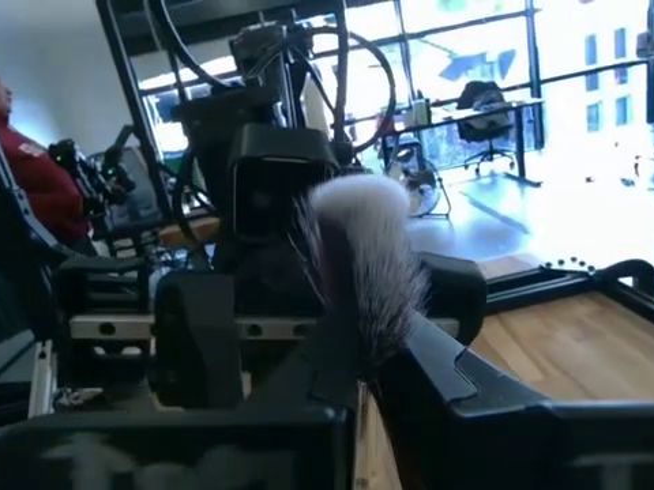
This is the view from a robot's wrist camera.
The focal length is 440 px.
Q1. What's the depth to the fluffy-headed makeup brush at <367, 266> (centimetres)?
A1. About 8.8 centimetres from the camera.

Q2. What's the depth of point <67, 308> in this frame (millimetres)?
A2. Close to 185 millimetres.

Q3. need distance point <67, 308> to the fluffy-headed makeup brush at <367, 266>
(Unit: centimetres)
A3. Roughly 15.3 centimetres in a straight line.

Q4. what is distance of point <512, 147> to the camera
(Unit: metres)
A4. Its depth is about 4.473 metres.

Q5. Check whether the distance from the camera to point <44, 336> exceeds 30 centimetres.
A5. Yes.

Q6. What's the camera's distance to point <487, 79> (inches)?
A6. 170.7 inches.

